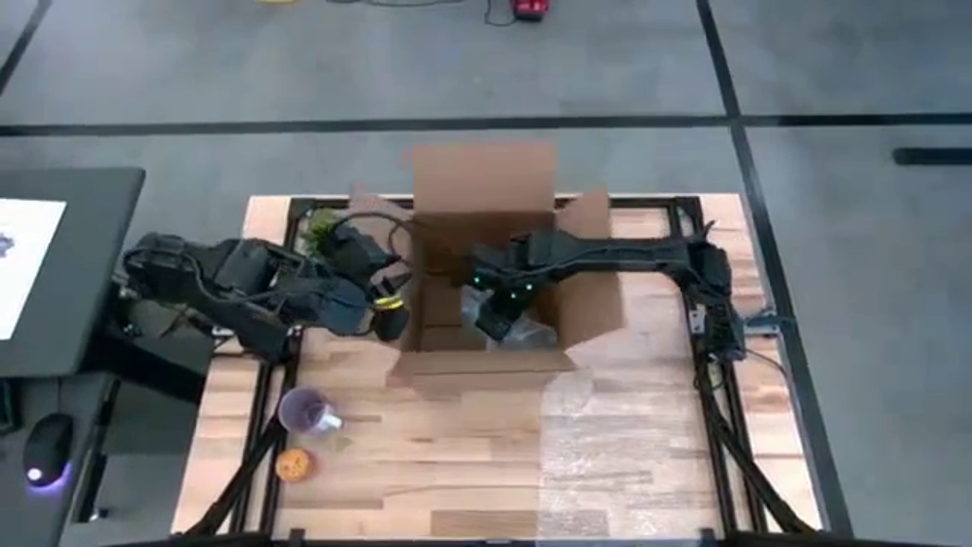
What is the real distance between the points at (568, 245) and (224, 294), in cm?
44.5
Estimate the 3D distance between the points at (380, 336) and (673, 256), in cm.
41.5
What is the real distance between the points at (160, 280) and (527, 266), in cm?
52.4
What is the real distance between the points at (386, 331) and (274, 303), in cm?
15.2
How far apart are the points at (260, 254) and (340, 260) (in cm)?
10.2
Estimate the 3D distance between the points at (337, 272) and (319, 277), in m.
0.023
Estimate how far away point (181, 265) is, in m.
0.577
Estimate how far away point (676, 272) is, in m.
0.682
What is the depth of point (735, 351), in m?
0.909
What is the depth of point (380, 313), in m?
0.637
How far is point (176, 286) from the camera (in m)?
0.708
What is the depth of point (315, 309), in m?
0.518
